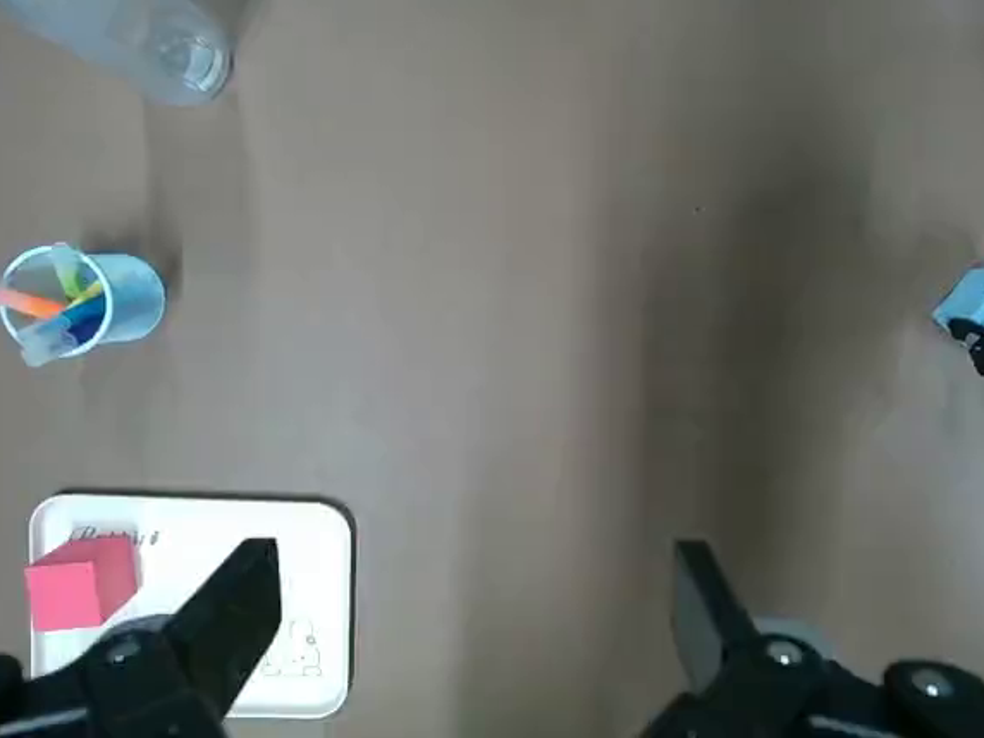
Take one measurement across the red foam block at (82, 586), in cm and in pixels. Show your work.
True size ≈ 8.1 cm
Edge pixels: (77, 540), (88, 627)
Size in pixels = sqrt((88 - 77)^2 + (627 - 540)^2) = 88 px
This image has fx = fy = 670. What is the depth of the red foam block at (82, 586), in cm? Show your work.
Depth = focal length * true size / size in pixels = 670 * 8.1 / 88 = 61.7 cm
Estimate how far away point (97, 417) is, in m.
0.634
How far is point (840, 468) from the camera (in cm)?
66.7
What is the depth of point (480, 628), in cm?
66.9
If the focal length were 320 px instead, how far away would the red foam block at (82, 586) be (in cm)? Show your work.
Depth = focal length * true size / size in pixels = 320 * 8.1 / 88 = 29.5 cm
